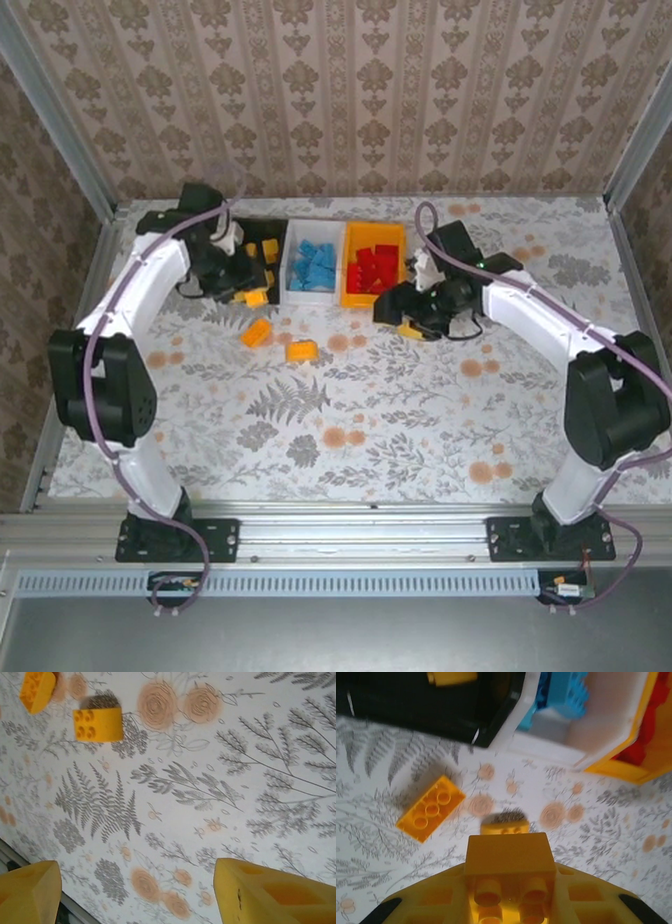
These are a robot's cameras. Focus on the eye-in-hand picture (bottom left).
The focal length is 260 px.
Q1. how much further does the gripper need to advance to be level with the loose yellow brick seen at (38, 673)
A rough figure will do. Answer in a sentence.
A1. To be level with the loose yellow brick seen at (38, 673), the gripper must still advance 24 centimeters.

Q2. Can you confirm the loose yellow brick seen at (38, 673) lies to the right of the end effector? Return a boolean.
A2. False

